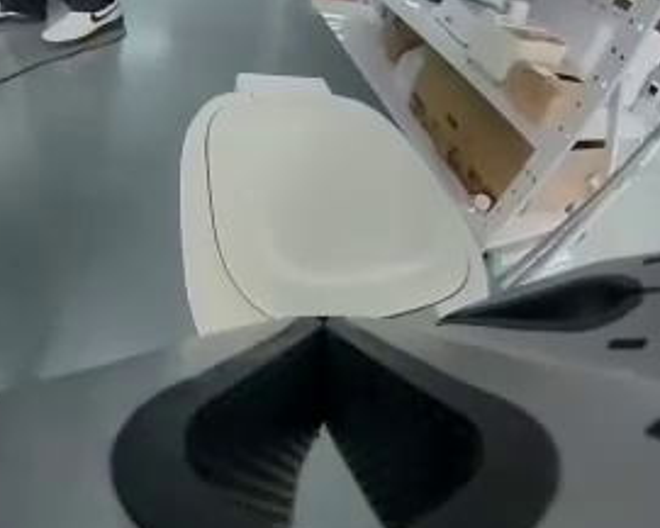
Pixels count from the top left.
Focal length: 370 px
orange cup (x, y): Can't see any orange cup.
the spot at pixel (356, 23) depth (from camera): 69in.
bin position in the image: (312, 215)
